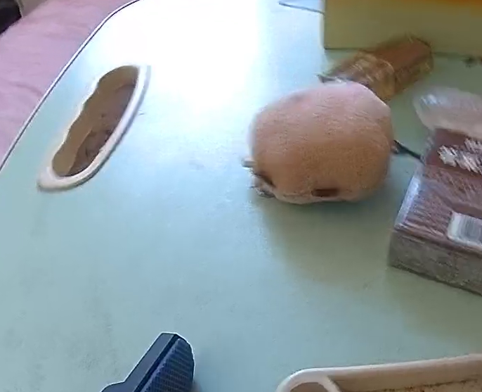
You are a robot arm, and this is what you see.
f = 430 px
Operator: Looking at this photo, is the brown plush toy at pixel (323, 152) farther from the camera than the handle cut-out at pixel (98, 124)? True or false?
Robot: False.
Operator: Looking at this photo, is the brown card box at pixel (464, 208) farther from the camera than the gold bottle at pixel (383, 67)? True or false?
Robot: False.
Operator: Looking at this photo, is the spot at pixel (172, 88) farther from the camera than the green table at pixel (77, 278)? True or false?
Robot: True.
